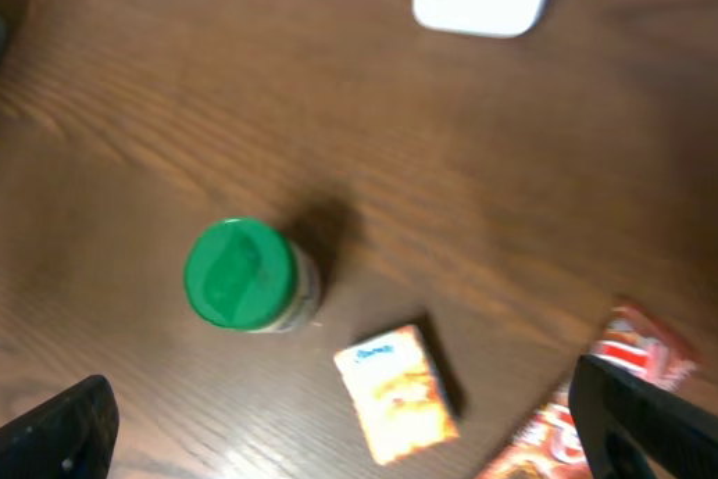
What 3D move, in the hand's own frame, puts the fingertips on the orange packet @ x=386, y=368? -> 1.3 inches to the right, then 4.6 inches down, then 5.9 inches forward
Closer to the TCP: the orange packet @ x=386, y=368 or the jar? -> jar
